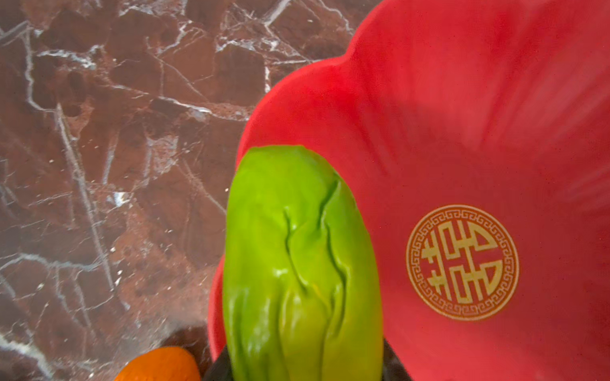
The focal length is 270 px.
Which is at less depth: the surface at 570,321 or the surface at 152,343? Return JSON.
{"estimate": "surface at 570,321"}
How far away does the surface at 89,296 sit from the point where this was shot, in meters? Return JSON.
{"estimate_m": 0.18}
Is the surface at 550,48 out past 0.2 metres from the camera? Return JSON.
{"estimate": false}
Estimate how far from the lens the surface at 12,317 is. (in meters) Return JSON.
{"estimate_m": 0.19}
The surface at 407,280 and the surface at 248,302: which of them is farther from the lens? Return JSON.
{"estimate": "surface at 407,280"}
